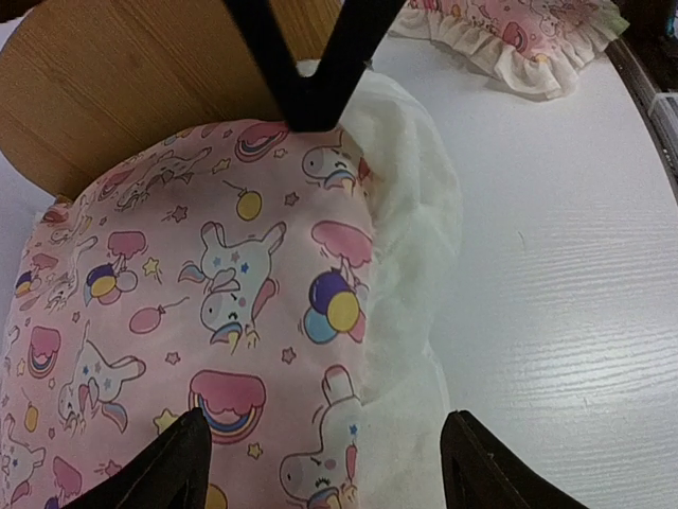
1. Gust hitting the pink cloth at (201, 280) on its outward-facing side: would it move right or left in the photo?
right
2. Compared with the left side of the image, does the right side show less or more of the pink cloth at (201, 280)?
less
